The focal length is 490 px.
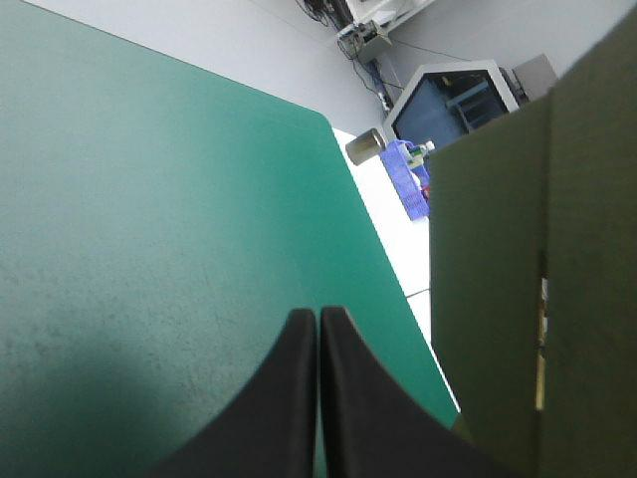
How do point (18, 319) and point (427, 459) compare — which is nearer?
point (427, 459)

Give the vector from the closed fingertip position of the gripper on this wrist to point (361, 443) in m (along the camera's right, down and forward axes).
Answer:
(0.005, -0.001, -0.055)

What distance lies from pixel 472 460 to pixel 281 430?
25 mm

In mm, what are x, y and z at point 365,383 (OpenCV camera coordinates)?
(9, 28, 82)

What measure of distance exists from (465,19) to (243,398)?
281.5cm

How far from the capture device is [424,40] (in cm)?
267.6

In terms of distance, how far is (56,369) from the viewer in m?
0.346

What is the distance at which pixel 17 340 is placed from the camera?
1.103 ft

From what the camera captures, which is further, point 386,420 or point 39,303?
point 39,303

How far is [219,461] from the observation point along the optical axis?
0.061 metres

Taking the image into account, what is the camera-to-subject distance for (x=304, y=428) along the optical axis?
71 mm

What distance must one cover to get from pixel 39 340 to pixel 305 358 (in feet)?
1.065

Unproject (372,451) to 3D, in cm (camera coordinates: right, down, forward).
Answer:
(0.7, 3.0, 6.3)

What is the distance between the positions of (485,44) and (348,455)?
274.6 centimetres

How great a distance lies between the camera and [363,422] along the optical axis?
0.232 feet

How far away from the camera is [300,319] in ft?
0.355

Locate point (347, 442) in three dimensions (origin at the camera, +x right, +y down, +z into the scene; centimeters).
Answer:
(0.4, 3.1, 6.6)

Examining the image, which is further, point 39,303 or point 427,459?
point 39,303

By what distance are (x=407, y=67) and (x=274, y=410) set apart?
9.239ft

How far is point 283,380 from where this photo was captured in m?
0.084

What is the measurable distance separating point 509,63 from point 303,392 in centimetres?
266.8

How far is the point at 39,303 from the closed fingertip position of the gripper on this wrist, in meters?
0.314

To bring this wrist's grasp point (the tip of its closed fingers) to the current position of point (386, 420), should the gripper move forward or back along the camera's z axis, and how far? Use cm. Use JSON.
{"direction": "back", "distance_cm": 4.9}

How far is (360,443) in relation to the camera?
65mm
